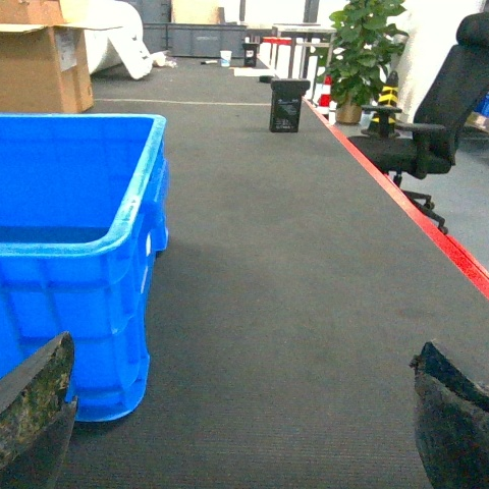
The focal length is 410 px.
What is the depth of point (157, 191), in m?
0.40
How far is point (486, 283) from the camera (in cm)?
50.0
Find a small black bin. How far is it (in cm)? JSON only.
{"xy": [287, 105], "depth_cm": 110.2}
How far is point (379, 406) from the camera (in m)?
0.35
